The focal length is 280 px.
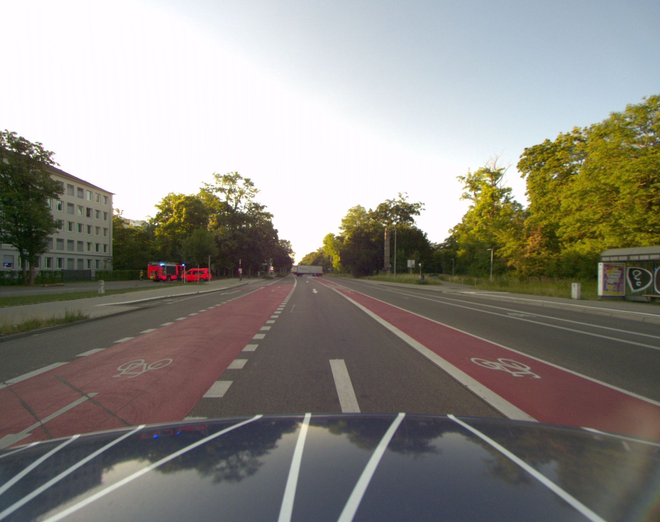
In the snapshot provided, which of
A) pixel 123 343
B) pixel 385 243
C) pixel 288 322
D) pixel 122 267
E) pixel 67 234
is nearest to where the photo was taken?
pixel 123 343

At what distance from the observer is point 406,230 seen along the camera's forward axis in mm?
67431

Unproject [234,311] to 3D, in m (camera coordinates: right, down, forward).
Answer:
(-4.22, 2.18, 11.67)

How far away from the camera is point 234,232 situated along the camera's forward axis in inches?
2042

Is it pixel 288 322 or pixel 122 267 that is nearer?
pixel 288 322

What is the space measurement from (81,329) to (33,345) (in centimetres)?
194

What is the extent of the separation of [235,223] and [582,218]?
48.4 metres

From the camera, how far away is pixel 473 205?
191 feet

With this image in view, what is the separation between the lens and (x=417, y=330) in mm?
8043

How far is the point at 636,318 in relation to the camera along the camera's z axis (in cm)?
1089

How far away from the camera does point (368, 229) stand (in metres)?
68.8

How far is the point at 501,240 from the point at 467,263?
30.2 metres

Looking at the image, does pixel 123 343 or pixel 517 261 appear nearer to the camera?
pixel 123 343

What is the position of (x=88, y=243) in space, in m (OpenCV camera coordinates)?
(-45.30, -3.25, 48.34)

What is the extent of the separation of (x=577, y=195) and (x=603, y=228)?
426cm

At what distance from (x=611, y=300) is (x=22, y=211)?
160ft

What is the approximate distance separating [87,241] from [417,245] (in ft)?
218

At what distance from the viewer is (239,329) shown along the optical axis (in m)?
7.95

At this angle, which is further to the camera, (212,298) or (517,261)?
(517,261)

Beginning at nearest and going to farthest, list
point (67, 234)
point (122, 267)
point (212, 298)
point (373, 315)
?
point (373, 315)
point (212, 298)
point (67, 234)
point (122, 267)

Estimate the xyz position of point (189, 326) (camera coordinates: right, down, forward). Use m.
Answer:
(-4.55, 2.08, 8.44)

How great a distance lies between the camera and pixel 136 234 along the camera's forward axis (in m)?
63.3

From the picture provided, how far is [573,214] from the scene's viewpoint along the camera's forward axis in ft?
106
